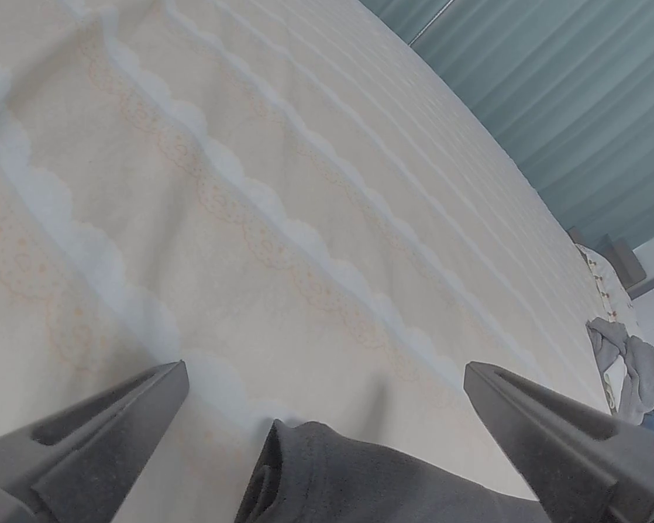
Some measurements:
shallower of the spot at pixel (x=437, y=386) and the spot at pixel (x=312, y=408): The spot at pixel (x=312, y=408)
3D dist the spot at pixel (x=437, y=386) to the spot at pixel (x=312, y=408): 8 cm
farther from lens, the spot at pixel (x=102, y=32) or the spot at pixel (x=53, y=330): The spot at pixel (x=102, y=32)
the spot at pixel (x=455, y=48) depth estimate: 108 cm
